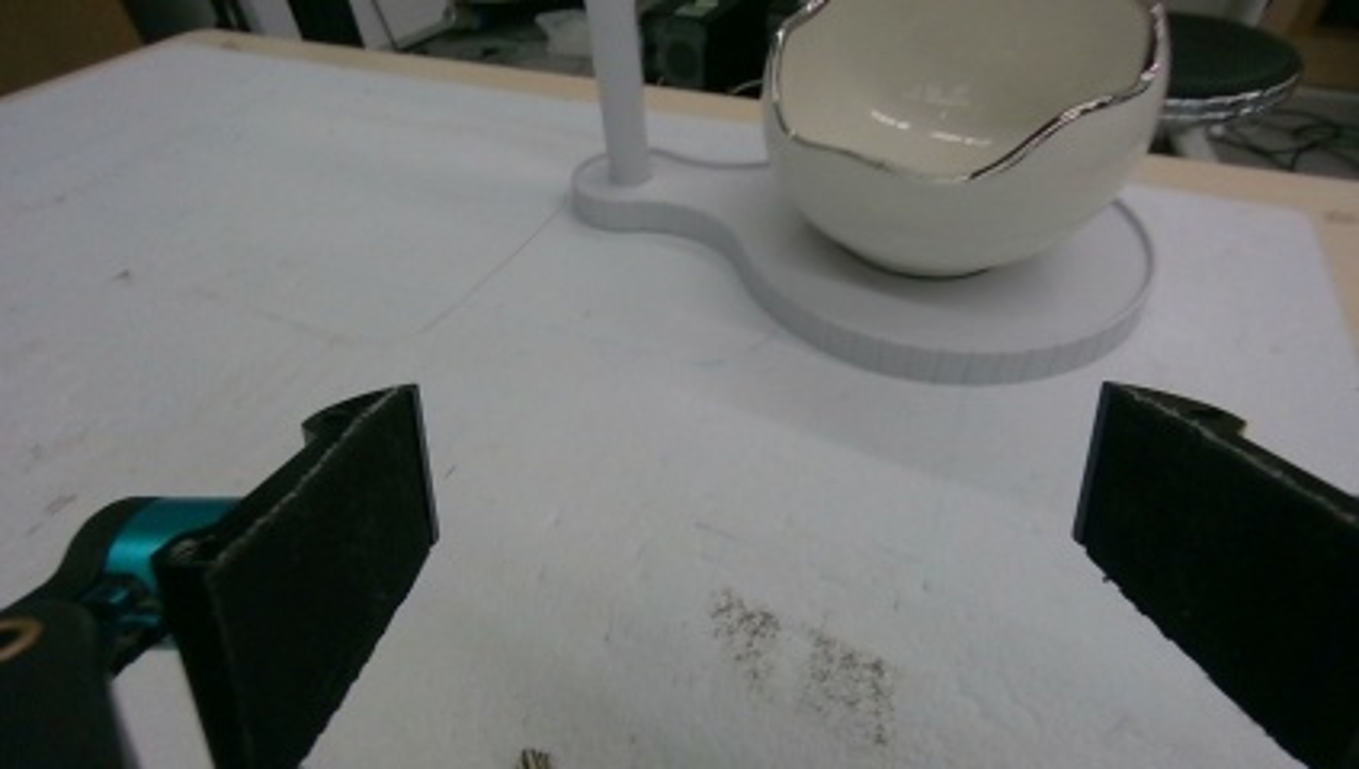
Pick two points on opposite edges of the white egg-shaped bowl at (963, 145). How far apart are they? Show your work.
Physical size ≈ 12.3 cm
Edge pixels: (767, 137), (1152, 137)
Size in the image = 1152 − 767 = 385 px
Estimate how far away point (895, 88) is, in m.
0.294
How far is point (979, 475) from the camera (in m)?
0.217
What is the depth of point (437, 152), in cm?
40.1
